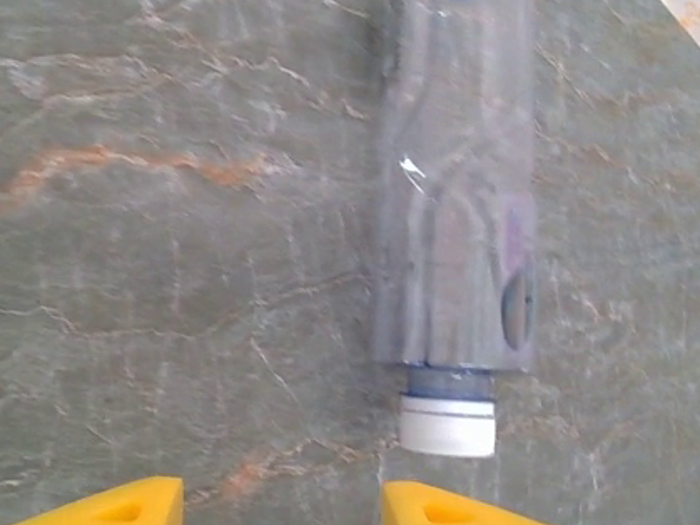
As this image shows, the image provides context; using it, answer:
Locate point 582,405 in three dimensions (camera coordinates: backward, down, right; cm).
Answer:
(-34.2, 7.1, 11.5)

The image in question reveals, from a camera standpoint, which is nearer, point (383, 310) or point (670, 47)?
point (383, 310)

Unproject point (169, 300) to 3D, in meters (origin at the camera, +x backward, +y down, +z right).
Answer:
(-0.197, 0.012, -0.055)

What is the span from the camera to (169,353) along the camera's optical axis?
19.5 cm

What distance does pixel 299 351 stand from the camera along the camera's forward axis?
228 mm

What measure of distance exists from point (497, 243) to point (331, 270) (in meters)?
0.059

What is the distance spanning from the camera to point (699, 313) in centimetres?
44.0

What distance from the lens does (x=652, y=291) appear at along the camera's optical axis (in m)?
0.401

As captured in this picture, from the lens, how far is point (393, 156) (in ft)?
0.781

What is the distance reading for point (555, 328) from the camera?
1.091 ft

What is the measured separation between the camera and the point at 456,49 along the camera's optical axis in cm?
23.6

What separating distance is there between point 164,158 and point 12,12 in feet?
0.192

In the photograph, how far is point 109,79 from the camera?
0.624 feet

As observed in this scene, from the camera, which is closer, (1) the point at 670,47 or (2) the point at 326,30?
(2) the point at 326,30

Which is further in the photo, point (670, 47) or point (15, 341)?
point (670, 47)

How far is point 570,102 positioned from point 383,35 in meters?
0.137

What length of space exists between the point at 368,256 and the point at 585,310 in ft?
0.497
